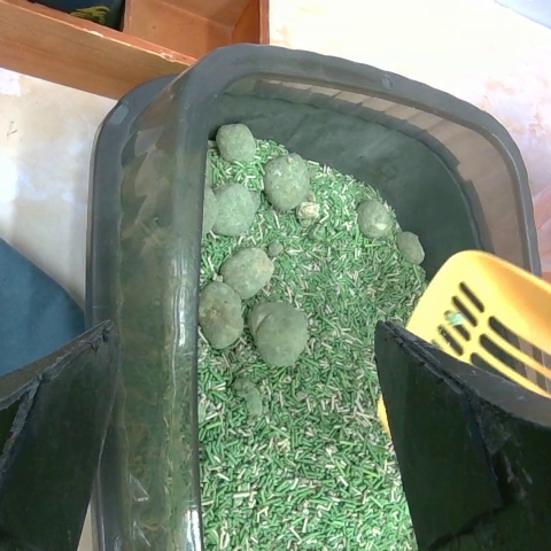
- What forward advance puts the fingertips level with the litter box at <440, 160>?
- Estimated 17.7 cm.
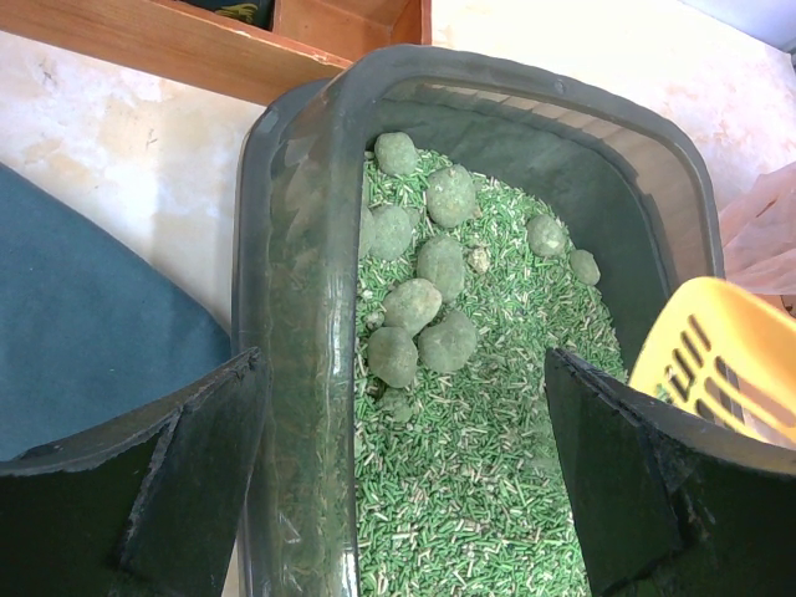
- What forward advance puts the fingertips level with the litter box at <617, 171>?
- Estimated 17.6 cm.
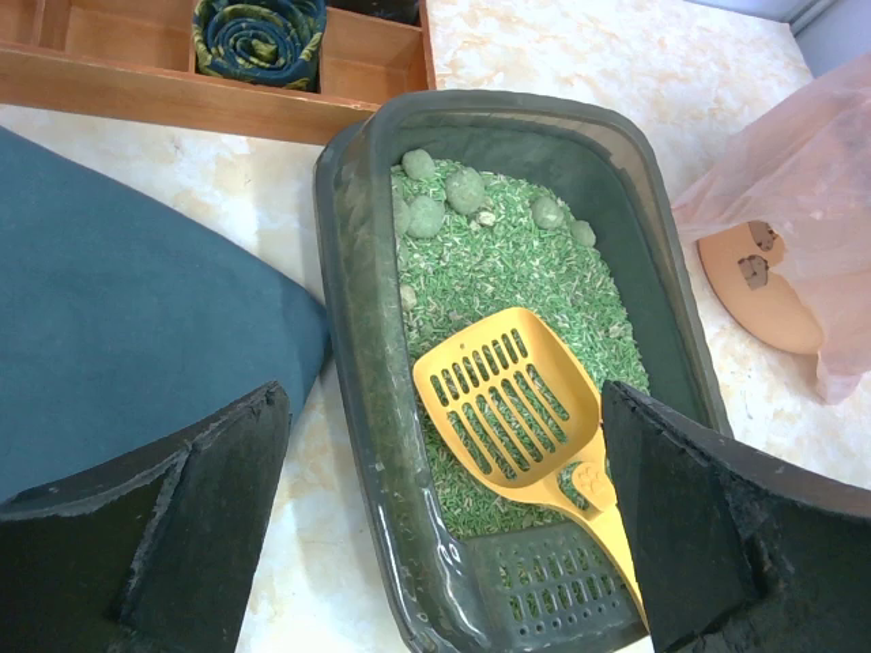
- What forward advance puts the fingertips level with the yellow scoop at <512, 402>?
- Estimated 11.0 cm.
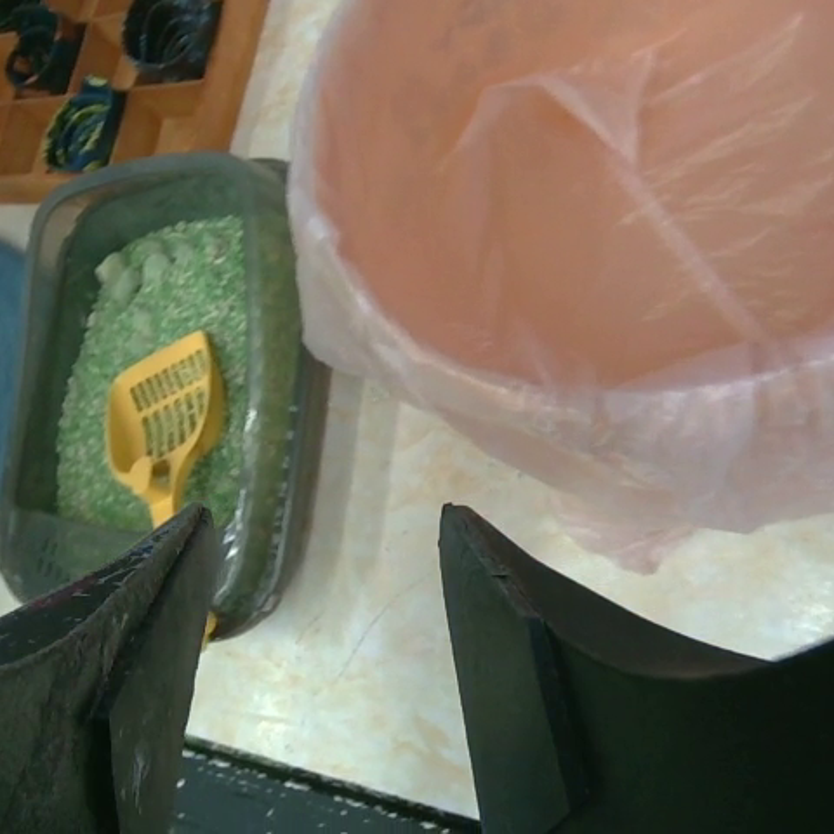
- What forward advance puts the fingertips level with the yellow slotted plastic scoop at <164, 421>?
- Estimated 26.7 cm.
